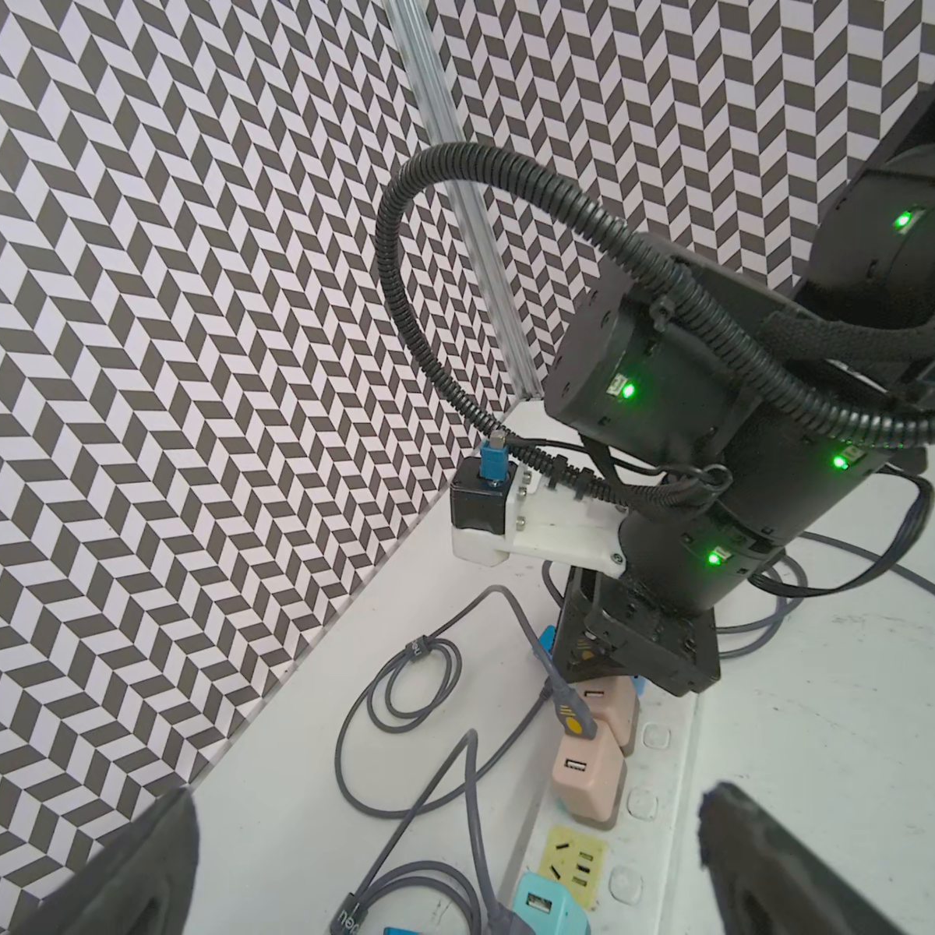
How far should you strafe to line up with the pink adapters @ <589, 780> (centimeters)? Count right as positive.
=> 9.2
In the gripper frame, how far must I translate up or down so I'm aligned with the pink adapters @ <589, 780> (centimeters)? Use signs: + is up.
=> -17.6
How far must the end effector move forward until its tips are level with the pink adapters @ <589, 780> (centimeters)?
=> 13.6
